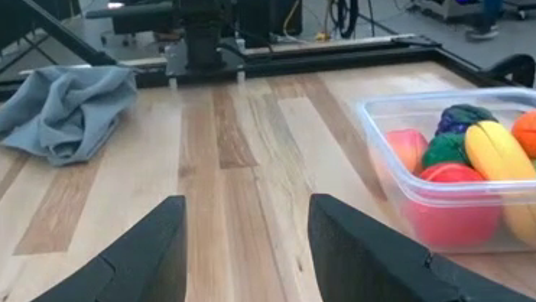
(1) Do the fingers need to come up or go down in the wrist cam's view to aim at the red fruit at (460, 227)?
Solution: Move the hand down.
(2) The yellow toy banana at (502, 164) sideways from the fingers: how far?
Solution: 0.195m right, roughly.
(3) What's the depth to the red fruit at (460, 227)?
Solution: It's about 0.314m away.
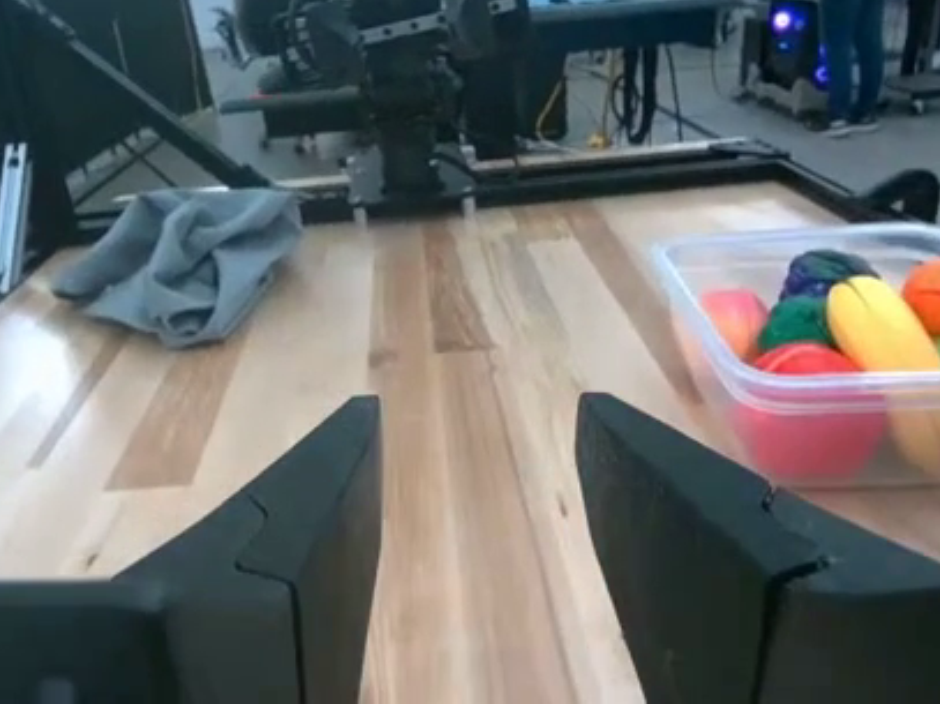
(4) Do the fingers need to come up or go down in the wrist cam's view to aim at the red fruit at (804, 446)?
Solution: Move the hand down.
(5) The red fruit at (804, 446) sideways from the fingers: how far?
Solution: 0.157m right, roughly.
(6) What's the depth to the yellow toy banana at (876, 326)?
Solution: It's about 0.327m away.
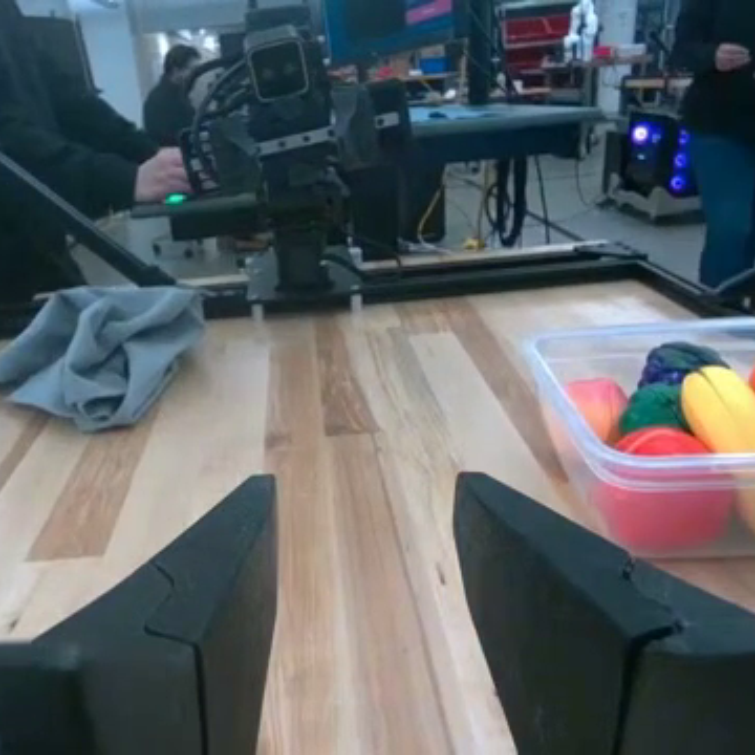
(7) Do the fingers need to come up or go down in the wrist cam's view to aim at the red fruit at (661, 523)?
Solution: Move the hand down.
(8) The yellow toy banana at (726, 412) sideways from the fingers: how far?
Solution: 0.195m right, roughly.
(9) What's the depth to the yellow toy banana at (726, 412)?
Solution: It's about 0.327m away.
